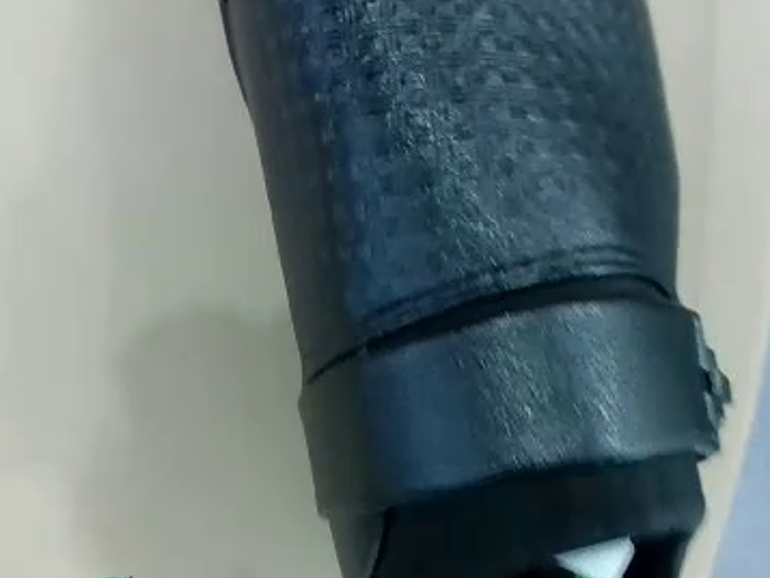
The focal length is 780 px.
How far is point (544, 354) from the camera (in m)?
0.103
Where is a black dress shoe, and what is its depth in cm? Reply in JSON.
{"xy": [460, 244], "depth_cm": 10.9}
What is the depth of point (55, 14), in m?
0.150
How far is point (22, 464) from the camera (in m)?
0.202
